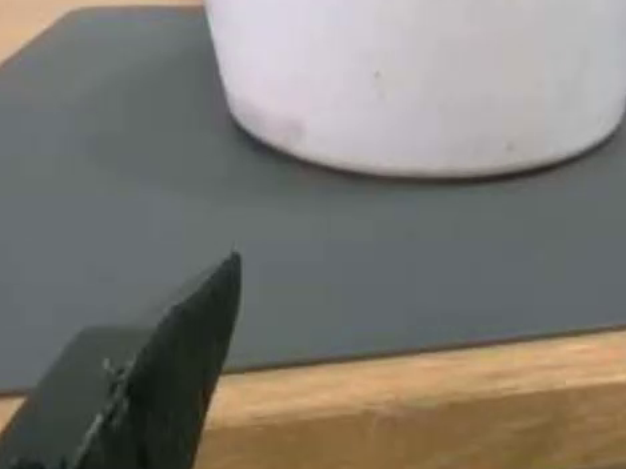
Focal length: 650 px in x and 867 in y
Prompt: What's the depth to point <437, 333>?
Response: About 17.8 cm.

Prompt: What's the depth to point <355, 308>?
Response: About 19.1 cm.

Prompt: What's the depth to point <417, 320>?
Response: About 18.4 cm.

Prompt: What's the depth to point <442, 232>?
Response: About 22.3 cm.

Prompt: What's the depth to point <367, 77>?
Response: About 24.1 cm.

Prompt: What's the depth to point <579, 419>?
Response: About 16.1 cm.

